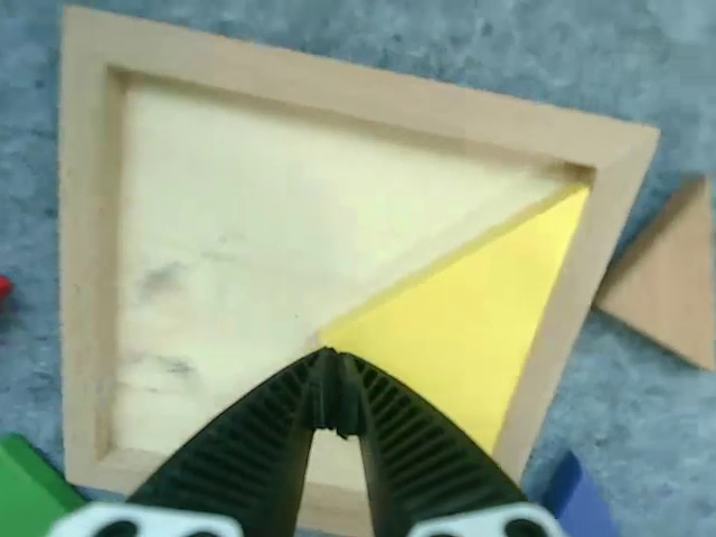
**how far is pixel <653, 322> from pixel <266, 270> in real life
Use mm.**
about 89 mm

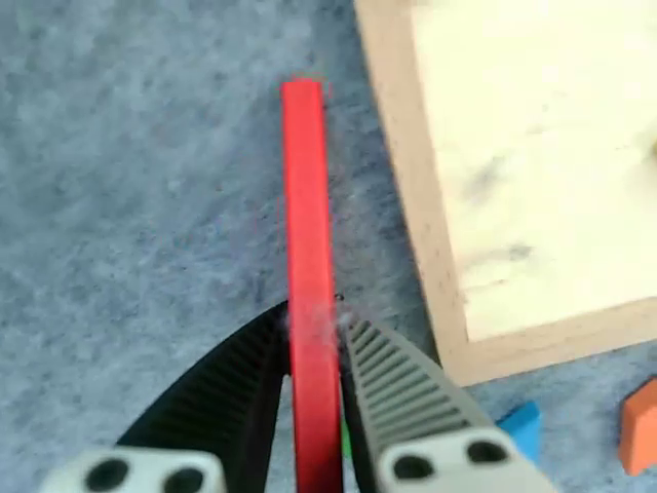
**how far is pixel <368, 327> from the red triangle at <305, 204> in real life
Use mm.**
about 35 mm

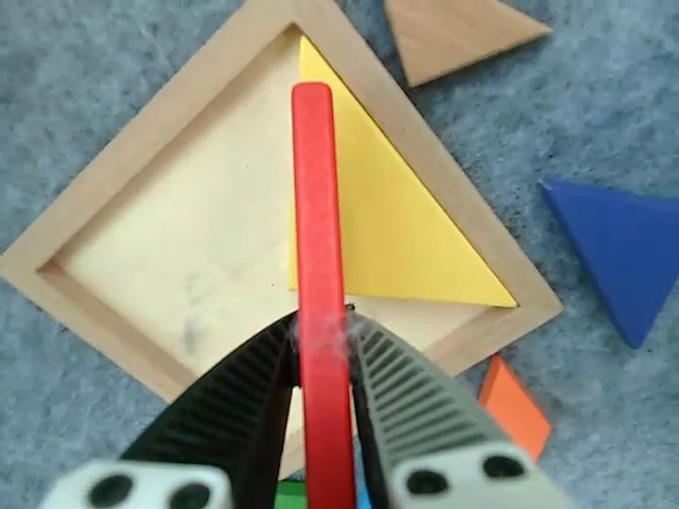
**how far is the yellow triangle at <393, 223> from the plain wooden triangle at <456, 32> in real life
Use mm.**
about 49 mm

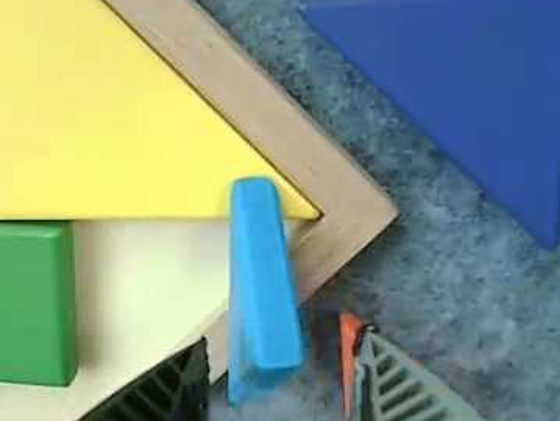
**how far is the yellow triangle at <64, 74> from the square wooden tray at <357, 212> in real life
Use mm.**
about 59 mm

